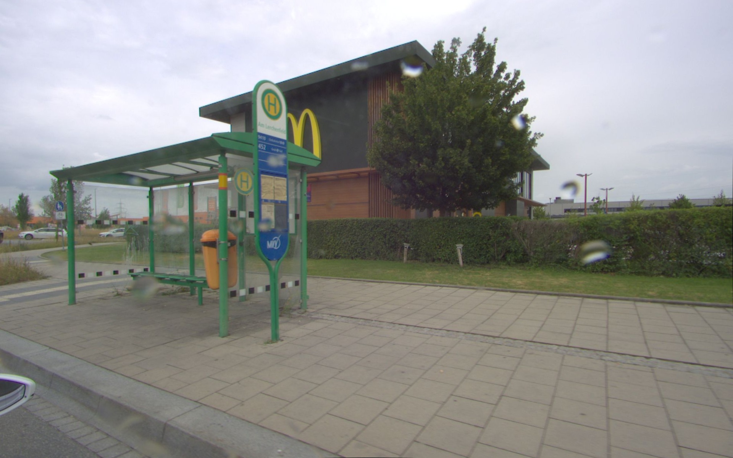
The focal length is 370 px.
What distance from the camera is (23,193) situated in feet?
207

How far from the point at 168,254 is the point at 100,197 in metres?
11.3

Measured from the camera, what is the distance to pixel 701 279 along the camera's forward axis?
8.12 meters

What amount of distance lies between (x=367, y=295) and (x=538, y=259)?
5.39 meters

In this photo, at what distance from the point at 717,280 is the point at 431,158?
686 cm

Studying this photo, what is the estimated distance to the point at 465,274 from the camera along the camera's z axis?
8918 mm

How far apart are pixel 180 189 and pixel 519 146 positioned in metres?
8.70

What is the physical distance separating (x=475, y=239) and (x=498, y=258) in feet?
2.67

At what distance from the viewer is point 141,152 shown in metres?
5.25

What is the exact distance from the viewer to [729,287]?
667cm

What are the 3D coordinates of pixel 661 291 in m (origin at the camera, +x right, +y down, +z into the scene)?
(5.10, 0.92, 6.49)

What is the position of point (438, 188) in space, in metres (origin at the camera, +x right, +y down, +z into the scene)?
(2.16, -1.38, 11.29)

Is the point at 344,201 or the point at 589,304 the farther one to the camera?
the point at 344,201

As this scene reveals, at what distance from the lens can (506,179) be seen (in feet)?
35.3

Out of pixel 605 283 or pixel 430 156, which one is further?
pixel 430 156

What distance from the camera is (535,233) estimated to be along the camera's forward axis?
9.96 meters

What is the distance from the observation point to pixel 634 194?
158 ft

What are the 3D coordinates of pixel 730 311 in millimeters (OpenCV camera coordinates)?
(5049, 1010, 5212)

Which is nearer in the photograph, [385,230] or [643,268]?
[643,268]

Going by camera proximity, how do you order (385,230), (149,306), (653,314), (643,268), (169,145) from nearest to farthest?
1. (169,145)
2. (653,314)
3. (149,306)
4. (643,268)
5. (385,230)

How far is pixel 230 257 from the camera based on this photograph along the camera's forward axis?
15.9ft

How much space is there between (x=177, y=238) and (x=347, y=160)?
9.72 meters

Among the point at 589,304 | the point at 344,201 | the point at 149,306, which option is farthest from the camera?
the point at 344,201
